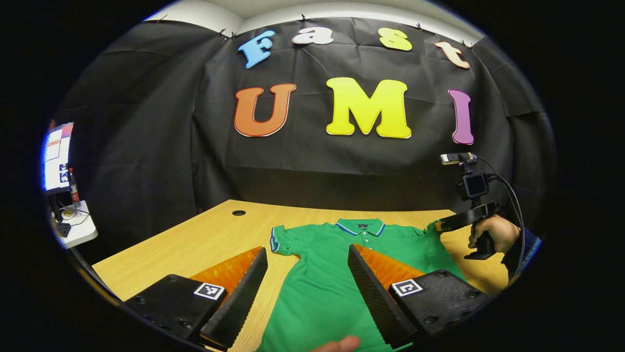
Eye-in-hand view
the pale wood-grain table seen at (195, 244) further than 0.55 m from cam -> no
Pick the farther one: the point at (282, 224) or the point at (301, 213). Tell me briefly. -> The point at (301, 213), I'd say.
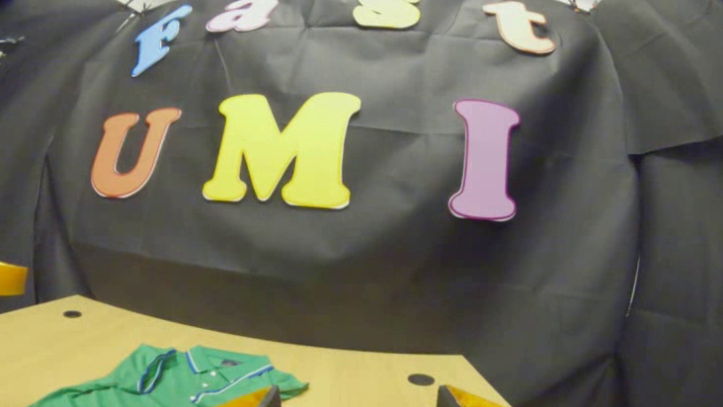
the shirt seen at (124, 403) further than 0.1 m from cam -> yes
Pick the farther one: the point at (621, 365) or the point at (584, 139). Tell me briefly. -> The point at (584, 139), I'd say.
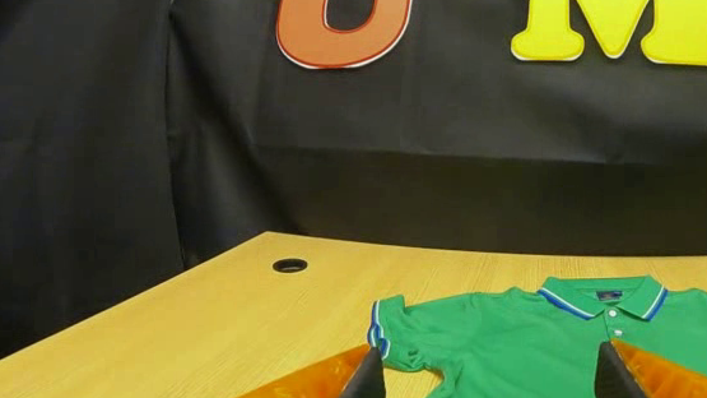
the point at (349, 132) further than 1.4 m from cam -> no
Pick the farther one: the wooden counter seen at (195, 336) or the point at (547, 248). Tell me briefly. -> The point at (547, 248), I'd say.
